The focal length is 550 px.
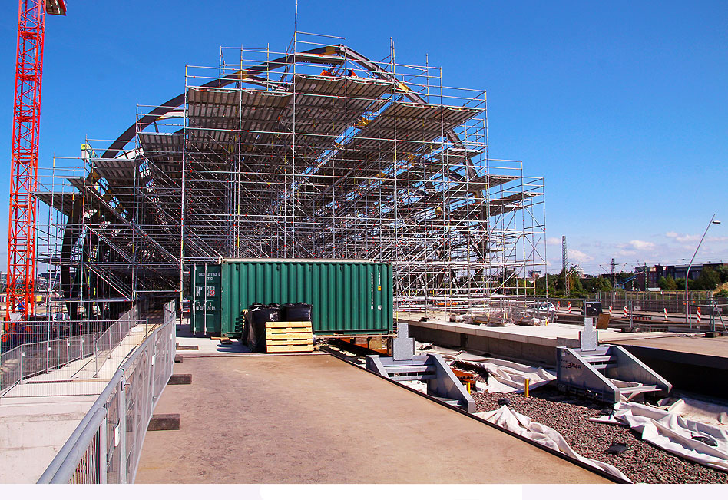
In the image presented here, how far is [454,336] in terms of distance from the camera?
23312 mm

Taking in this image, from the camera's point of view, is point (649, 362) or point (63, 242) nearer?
point (649, 362)

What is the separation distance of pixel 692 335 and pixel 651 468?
1235 cm

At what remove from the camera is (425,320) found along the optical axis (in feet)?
87.5

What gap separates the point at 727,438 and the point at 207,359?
11133 millimetres

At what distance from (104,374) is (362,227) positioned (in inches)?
779

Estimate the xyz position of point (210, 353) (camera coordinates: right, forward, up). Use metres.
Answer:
(-4.15, 14.80, -2.79)

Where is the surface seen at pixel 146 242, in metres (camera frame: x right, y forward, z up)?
(-13.30, 33.59, 0.47)

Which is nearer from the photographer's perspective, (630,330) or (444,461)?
(444,461)

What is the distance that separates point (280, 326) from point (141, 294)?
23359mm

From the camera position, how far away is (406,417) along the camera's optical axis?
301 inches

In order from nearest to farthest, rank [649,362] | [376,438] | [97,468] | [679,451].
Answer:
[97,468]
[376,438]
[679,451]
[649,362]

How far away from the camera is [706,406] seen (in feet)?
38.4

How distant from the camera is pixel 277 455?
5895 millimetres

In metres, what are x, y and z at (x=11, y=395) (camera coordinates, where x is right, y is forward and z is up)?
(-7.97, 12.45, -3.30)

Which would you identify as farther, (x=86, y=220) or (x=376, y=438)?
(x=86, y=220)

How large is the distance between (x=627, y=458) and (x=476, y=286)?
1112 inches

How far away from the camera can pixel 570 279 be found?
250ft

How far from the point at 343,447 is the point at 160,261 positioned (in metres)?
33.2

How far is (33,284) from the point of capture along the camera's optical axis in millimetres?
36531

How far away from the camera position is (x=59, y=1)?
40.3 m

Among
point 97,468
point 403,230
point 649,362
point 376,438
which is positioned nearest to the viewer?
point 97,468

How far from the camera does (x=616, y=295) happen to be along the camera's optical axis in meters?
40.4
